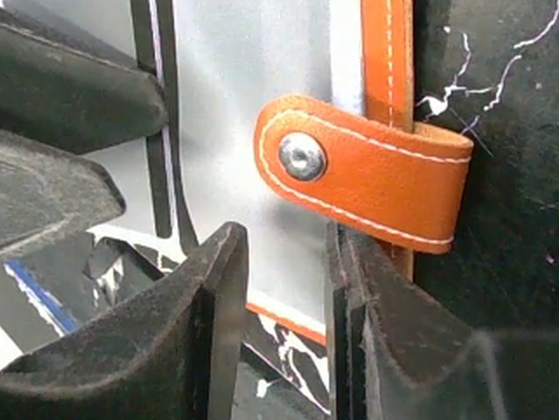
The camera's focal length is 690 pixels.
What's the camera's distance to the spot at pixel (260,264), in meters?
That's 0.172 m.
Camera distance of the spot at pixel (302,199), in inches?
I'd say 5.1 in.
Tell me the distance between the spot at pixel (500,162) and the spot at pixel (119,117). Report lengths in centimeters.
9.7 cm or so.
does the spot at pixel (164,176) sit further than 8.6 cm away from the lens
yes
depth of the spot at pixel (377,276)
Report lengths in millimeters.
106 mm, roughly.
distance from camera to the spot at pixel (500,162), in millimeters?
Around 123 mm.
